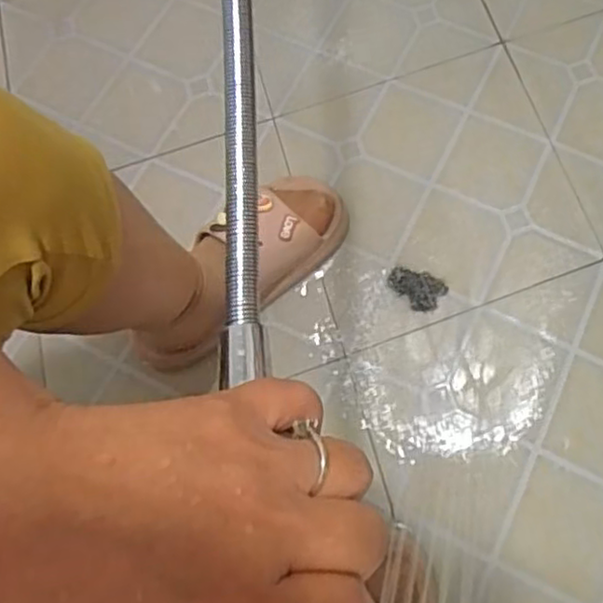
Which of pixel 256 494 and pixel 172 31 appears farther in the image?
pixel 172 31

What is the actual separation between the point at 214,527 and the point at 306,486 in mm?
36

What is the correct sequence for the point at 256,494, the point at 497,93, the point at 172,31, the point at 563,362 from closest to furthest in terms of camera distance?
the point at 256,494 → the point at 563,362 → the point at 497,93 → the point at 172,31

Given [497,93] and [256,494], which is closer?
[256,494]

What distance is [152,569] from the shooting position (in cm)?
19.4

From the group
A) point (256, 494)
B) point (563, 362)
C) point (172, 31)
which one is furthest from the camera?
point (172, 31)

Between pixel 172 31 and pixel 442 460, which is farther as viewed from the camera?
pixel 172 31

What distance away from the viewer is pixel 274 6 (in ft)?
2.607

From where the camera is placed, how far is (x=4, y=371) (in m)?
0.224

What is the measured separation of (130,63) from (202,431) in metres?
0.698

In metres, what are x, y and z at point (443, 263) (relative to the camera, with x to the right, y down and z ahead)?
(0.156, -0.043, 0.679)

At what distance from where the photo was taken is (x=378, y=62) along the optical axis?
74.6 cm

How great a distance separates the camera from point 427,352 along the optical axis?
0.668 m

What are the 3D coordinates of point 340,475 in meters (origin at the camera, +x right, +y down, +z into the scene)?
(0.017, 0.057, 0.237)

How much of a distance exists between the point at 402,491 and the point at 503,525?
99 millimetres

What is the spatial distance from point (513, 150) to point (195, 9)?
44.6cm

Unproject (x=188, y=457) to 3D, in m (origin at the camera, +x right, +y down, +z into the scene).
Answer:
(-0.030, 0.044, 0.216)

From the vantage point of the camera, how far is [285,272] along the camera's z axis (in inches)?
26.75

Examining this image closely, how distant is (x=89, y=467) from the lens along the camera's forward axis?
0.208 m

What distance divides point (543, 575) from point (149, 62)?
27.81 inches

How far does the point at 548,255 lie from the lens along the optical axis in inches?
25.79

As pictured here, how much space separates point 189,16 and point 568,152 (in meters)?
0.504

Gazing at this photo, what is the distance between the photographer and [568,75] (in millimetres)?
689
